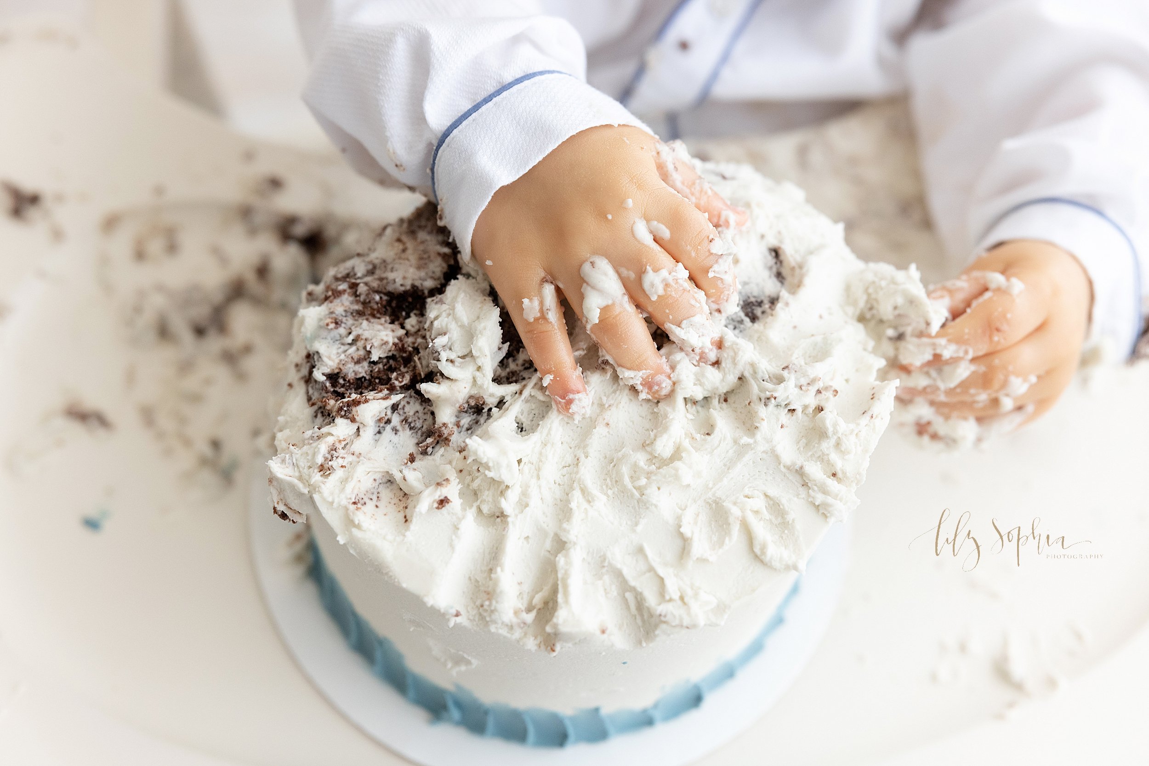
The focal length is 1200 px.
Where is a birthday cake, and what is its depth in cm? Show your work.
Position in the image: (591, 498)
Endpoints: (315, 553), (926, 356)
Size in the image = sqrt((926 - 315)^2 + (553 - 356)^2) = 642 px
Actual size: about 16.5 cm
Depth = focal length * actual size / size in the image = 1200 * 16.5 / 642 = 30.8 cm
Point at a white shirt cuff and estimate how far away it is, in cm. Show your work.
Position in the image: (511, 140)
Endpoints: (435, 195), (587, 85)
Size in the image = sqrt((587 - 435)^2 + (195 - 85)^2) = 188 px
Actual size: about 5.0 cm
Depth = focal length * actual size / size in the image = 1200 * 5.0 / 188 = 31.9 cm
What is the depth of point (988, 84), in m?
0.447
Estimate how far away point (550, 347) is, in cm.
30.4
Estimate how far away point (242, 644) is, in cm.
37.7
